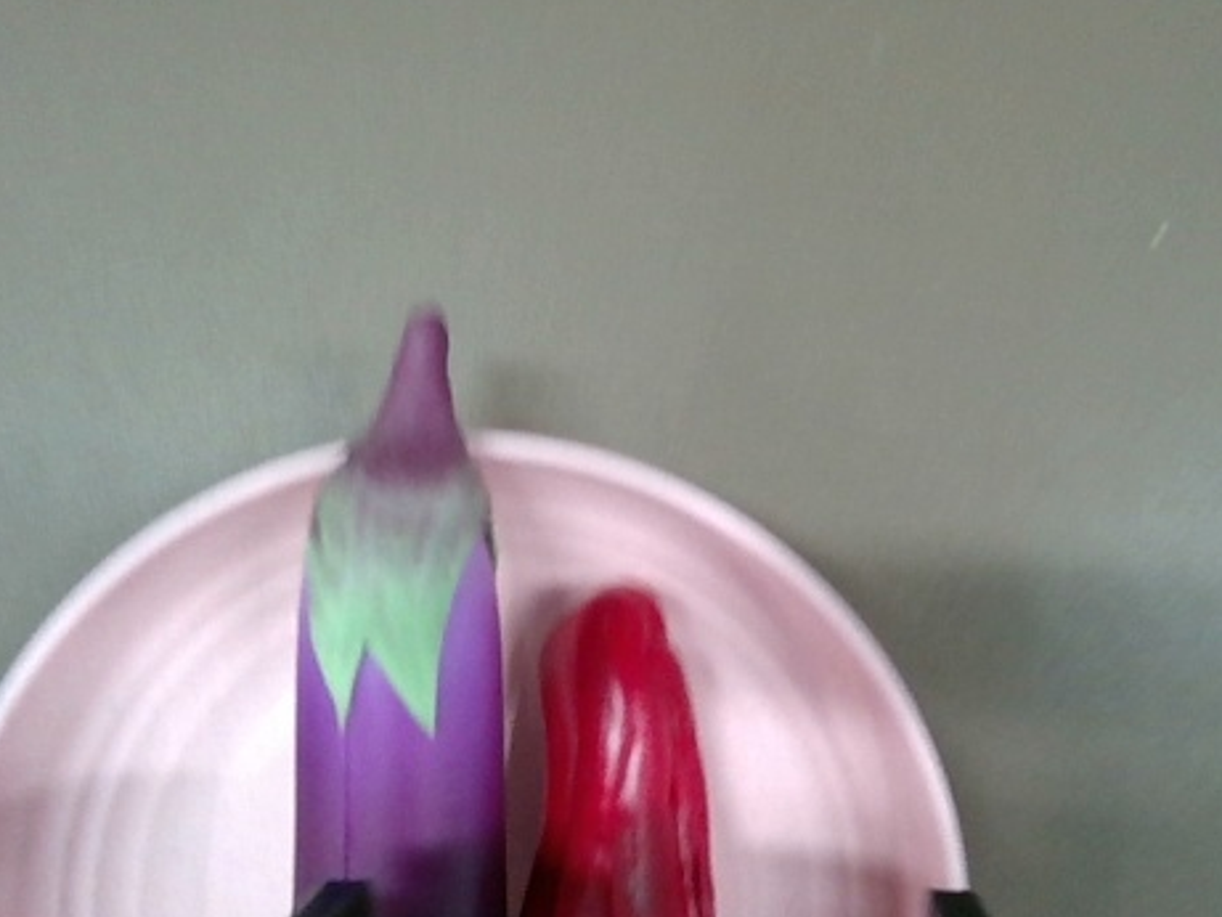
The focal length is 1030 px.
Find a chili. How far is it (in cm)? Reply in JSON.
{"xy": [629, 825], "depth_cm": 18.8}
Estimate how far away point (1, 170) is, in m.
0.214
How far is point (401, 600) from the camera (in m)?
0.171
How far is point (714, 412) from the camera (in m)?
0.226
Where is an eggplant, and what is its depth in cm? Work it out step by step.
Location: (401, 799)
Endpoints: (298, 752), (502, 752)
Size in pixels = 502 - 298 = 204 px
Real size ≈ 3.4 cm
Distance = focal length × real size / size in pixels = 1030 × 3.4 / 204 = 17.2 cm
